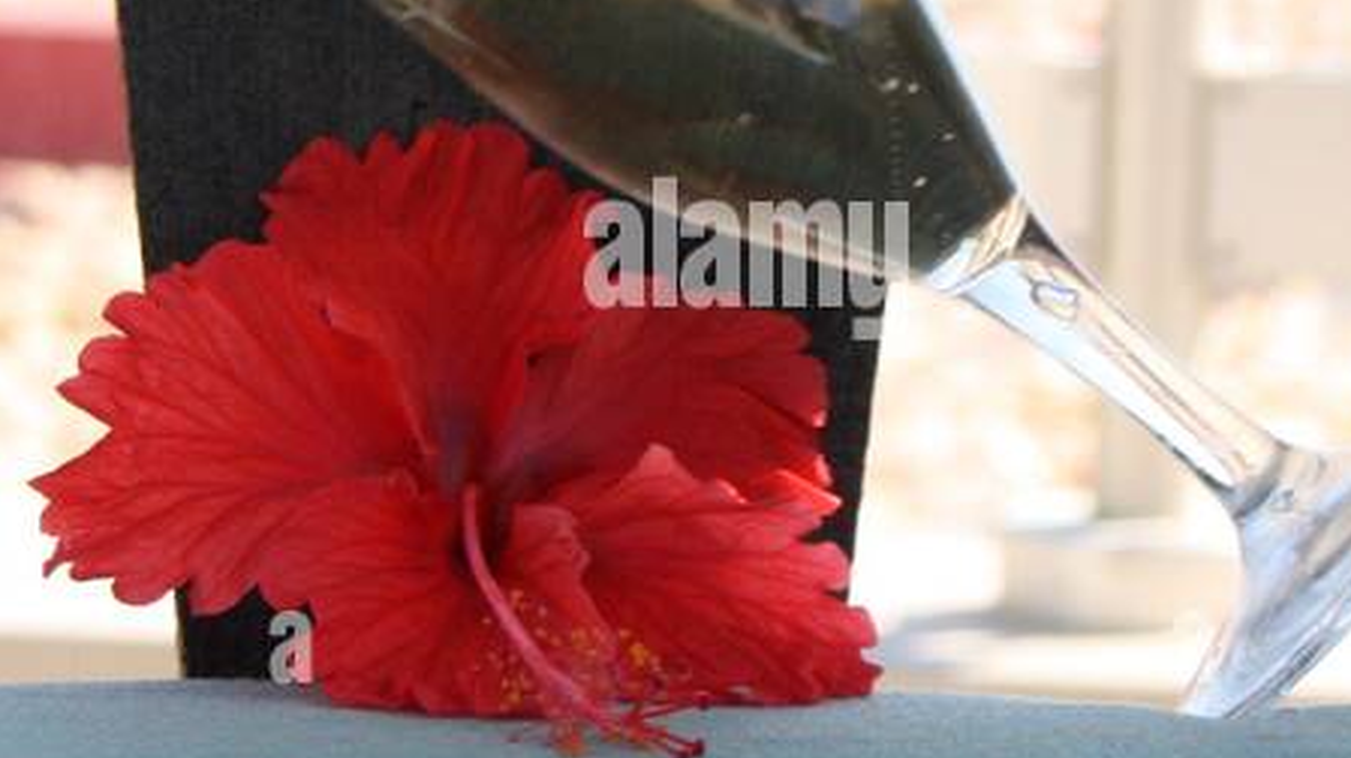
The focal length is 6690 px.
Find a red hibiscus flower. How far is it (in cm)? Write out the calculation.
Location: (467, 458)
Edge pixels: (97, 341), (865, 615)
Size in pixels = sqrt((865 - 97)**2 + (615 - 341)**2) = 815 px
Physical size ~ 10.5 cm
Distance from the camera = focal length * physical size / size in pixels = 6690 * 10.5 / 815 = 86.2 cm
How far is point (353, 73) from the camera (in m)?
0.919
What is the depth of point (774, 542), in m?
0.871
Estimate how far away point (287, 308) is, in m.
0.864
